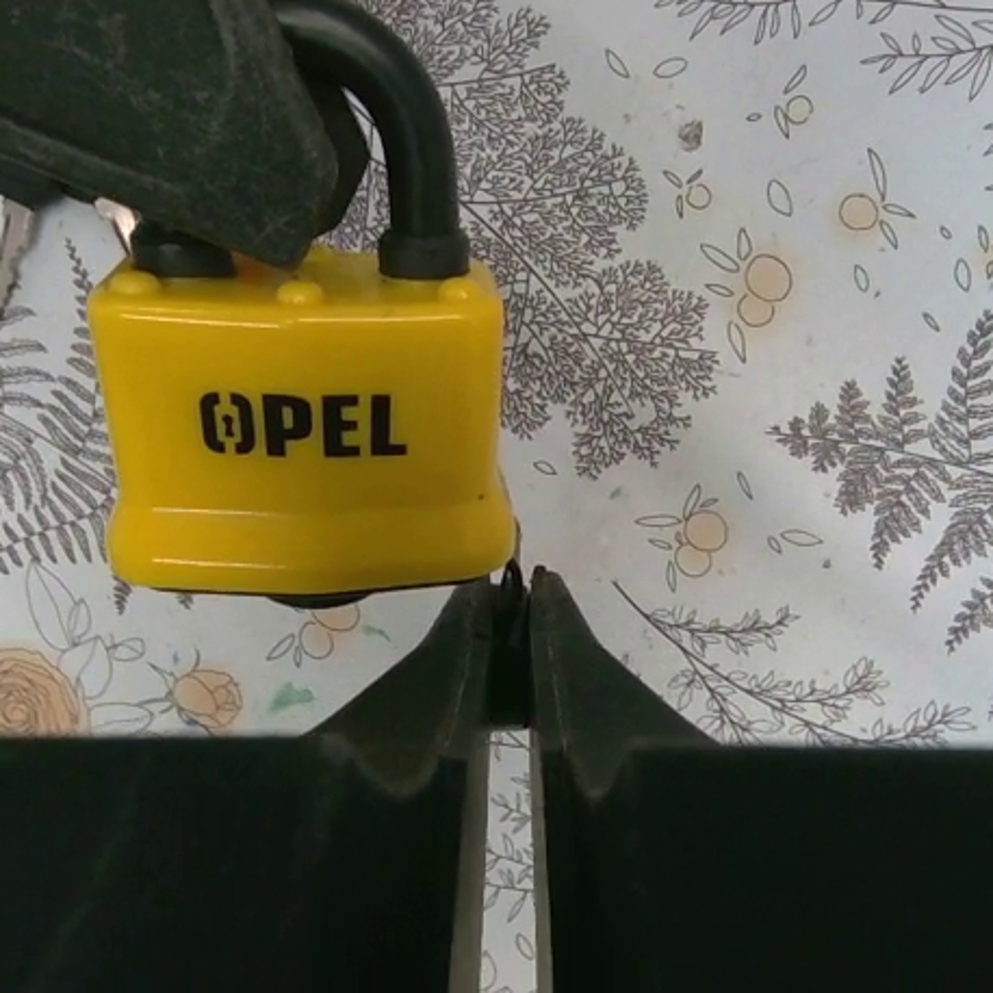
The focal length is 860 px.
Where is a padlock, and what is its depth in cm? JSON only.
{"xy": [306, 413], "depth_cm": 8.9}
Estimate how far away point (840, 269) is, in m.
0.19
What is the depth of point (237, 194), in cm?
8.1
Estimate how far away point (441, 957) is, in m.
0.07
